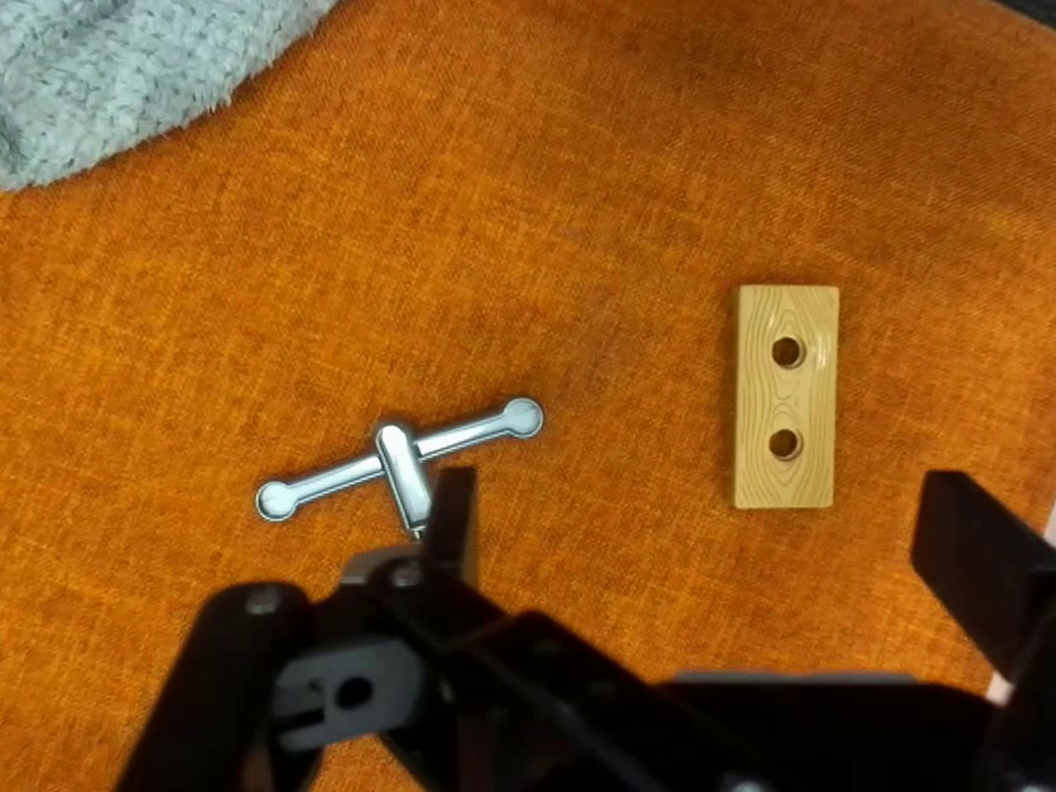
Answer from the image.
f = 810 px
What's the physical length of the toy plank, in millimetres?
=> 88 mm
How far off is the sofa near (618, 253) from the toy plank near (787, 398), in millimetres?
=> 87 mm
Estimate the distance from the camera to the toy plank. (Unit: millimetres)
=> 314 mm
